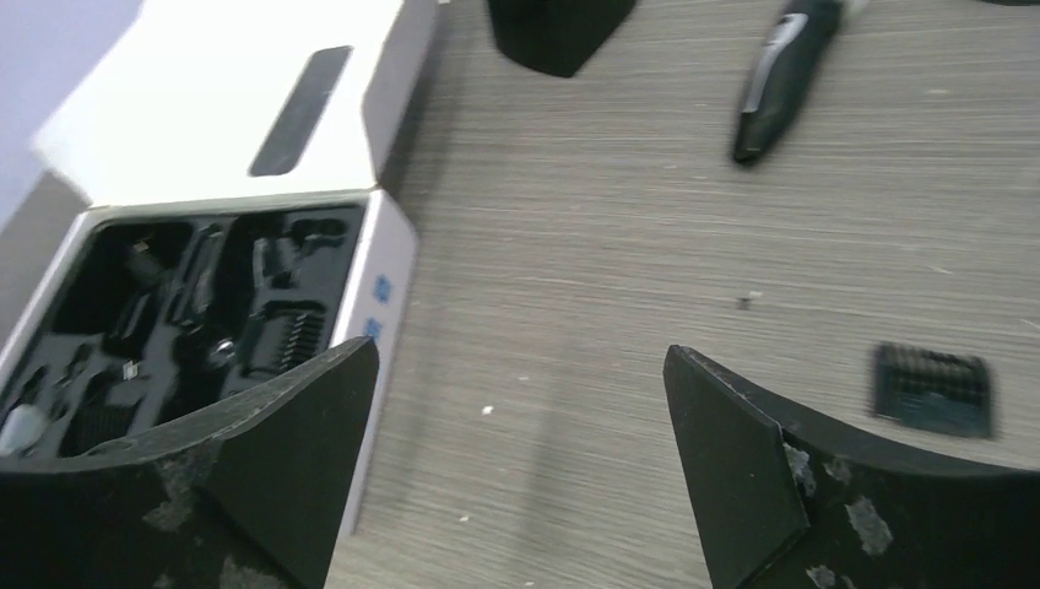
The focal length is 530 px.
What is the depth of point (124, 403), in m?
0.337
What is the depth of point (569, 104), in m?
0.415
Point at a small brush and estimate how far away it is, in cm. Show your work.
Pixel: (781, 76)
Edge pixels: (760, 55), (809, 86)
Size in the image = √((809 - 760)² + (86 - 55)²) = 58 px
Real size ≈ 3.6 cm
Depth = focal length × real size / size in the image = 530 × 3.6 / 58 = 32.9 cm
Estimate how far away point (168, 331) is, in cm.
35.2
